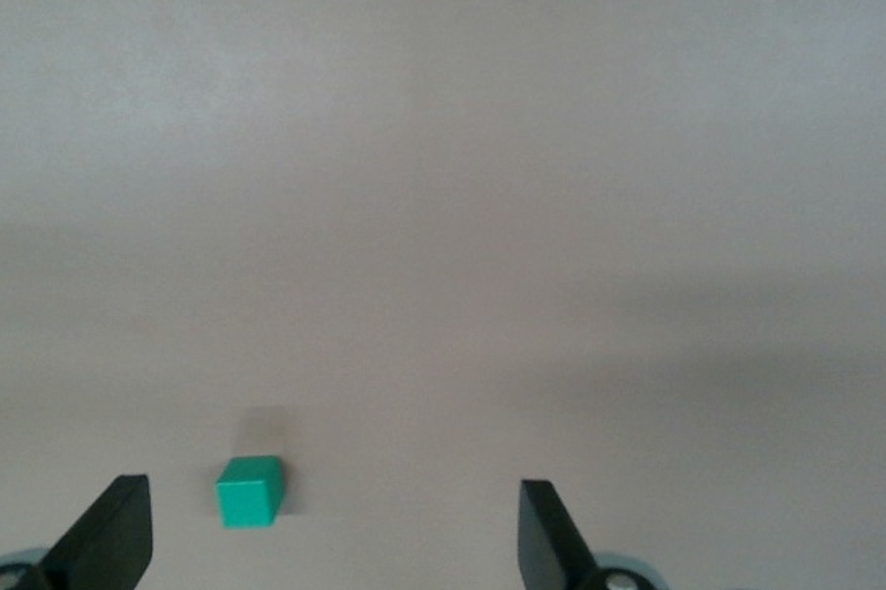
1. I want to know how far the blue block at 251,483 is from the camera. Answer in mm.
578
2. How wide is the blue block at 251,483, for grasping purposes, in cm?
7
